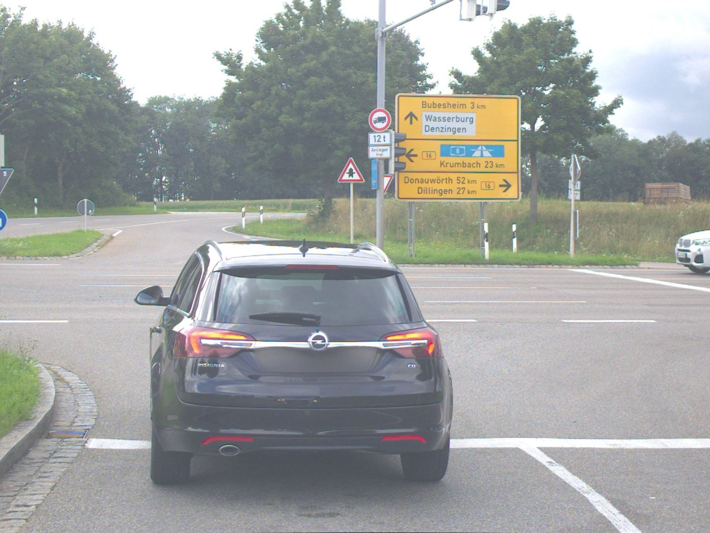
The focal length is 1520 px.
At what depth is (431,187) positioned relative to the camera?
132ft

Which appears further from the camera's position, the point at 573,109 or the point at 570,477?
the point at 573,109

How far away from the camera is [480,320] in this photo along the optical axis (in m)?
23.0

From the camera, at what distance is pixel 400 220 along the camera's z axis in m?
63.6

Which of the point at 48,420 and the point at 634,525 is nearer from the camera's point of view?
the point at 634,525

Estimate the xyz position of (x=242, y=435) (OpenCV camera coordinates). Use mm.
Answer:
(-609, 909, 8281)

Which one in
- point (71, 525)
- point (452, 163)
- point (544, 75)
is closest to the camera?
point (71, 525)

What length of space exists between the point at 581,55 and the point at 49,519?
172 ft

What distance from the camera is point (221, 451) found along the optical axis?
27.7 ft

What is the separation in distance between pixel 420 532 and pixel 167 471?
70.5 inches

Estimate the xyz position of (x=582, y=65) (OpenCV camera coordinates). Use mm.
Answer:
(8438, -7394, 56195)

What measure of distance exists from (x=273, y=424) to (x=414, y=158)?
32220mm

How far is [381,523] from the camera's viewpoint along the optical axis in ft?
26.6

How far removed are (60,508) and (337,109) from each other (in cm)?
6022

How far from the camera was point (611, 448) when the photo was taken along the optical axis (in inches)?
439

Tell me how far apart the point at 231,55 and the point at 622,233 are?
2380cm

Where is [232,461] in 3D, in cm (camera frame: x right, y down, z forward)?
(-67, 106, 833)

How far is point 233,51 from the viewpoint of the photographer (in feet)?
232

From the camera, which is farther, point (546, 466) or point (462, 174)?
point (462, 174)

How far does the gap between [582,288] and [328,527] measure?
921 inches

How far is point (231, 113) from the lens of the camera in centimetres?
7075

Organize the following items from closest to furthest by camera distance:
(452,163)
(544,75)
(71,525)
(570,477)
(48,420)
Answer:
(71,525) < (570,477) < (48,420) < (452,163) < (544,75)

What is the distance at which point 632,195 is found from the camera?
57.8 metres
